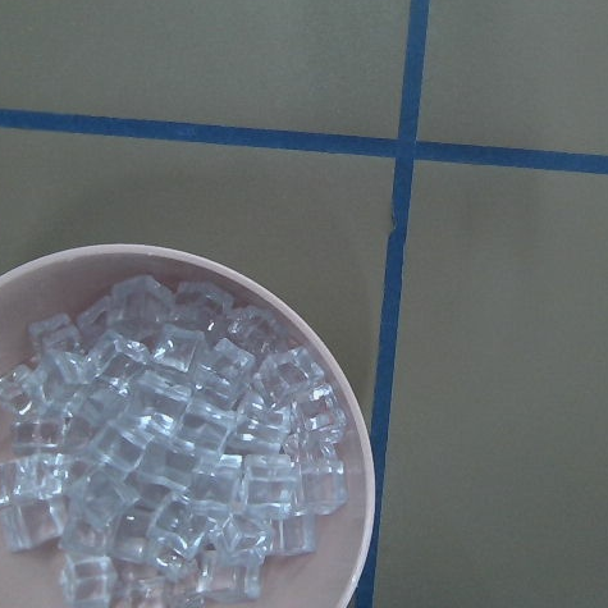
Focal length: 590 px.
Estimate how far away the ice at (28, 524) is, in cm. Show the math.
Real size ≈ 3.1 cm
Opposite edges: (3, 531), (66, 515)
Size in the image = √((66 − 3)² + (531 − 515)²) = 65 px
Depth = focal length × real size / size in the image = 590 × 3.1 / 65 = 28.1 cm
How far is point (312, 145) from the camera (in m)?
0.326
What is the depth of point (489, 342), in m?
0.331
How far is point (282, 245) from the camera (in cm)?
32.9
